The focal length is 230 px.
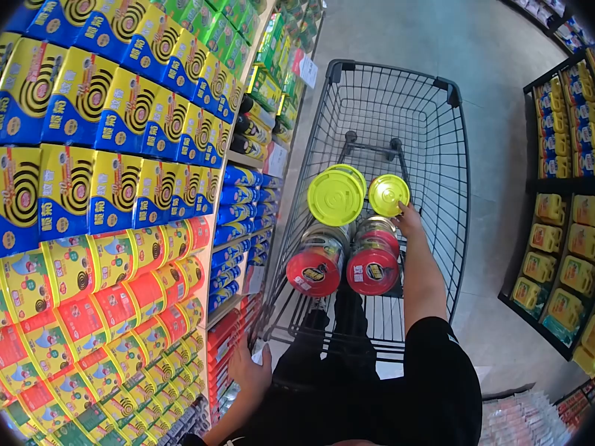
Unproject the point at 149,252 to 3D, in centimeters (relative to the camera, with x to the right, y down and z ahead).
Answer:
(-31.5, 6.3, 40.9)

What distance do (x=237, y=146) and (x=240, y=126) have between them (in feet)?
0.213

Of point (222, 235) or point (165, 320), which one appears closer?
point (165, 320)

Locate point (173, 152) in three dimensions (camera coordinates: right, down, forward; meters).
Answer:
(-0.258, -0.148, 0.408)

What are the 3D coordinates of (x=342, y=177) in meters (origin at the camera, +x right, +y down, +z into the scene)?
(0.107, -0.109, 0.533)

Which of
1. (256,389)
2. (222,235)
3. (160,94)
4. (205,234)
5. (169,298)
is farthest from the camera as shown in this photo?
(222,235)

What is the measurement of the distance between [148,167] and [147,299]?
305 mm

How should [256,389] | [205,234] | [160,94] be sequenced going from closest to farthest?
[160,94] < [256,389] < [205,234]

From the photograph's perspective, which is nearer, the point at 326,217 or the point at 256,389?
the point at 256,389

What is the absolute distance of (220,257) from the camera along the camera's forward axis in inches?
28.18

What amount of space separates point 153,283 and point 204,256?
211 millimetres

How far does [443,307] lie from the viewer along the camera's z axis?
34.5cm

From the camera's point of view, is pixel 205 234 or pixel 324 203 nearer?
pixel 324 203

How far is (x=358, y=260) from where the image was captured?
549mm

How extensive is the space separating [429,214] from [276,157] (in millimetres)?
668

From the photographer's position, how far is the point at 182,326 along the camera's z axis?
1.856ft

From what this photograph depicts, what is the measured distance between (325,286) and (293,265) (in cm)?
9.7

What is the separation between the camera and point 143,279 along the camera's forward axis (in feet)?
1.458

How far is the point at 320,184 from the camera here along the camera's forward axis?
1.804 ft

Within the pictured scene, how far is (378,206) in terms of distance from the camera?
71.9 centimetres

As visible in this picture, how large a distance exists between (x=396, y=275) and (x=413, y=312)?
17.2cm

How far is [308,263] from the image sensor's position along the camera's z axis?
0.546m

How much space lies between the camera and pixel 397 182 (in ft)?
2.257
